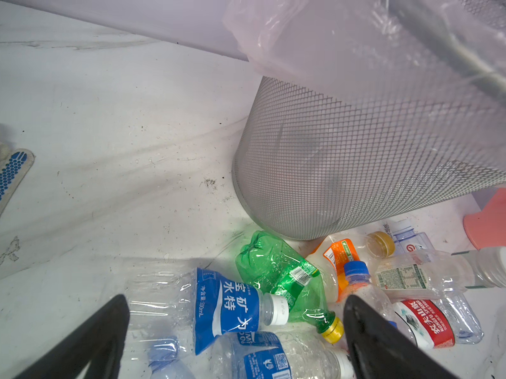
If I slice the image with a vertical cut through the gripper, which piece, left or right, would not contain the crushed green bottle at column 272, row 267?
left

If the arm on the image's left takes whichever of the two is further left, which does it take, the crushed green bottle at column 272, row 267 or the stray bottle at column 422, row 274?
the crushed green bottle

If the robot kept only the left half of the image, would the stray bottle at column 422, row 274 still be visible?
no

